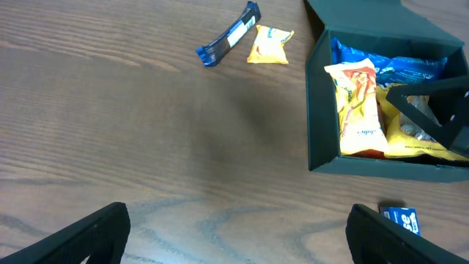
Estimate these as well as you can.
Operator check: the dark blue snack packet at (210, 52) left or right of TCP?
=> left
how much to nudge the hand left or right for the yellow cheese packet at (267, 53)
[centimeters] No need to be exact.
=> right 5
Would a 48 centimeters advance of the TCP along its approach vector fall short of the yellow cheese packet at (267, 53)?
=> no
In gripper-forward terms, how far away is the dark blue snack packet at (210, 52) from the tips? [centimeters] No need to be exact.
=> 30
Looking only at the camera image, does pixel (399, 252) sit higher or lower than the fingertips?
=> lower
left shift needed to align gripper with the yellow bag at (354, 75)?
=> no
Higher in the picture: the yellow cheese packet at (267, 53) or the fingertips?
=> the yellow cheese packet at (267, 53)
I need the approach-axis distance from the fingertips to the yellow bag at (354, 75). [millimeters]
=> 225
